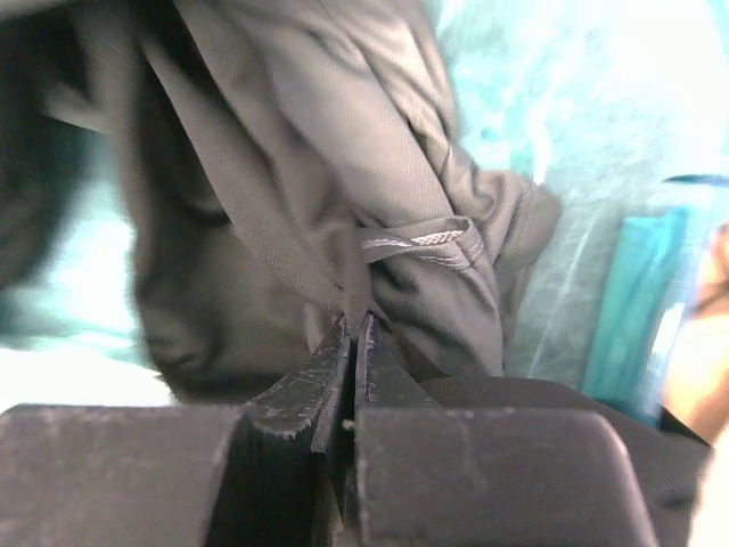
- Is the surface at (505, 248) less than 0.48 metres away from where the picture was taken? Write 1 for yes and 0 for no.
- 1
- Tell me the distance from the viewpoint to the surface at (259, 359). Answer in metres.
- It's about 0.187 metres away.
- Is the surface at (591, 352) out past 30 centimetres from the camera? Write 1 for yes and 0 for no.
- 0
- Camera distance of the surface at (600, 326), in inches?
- The depth is 9.0 inches.
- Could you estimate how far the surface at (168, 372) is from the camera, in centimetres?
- Its depth is about 18.0 centimetres.
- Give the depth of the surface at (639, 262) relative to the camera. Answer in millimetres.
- Estimated at 211 millimetres.
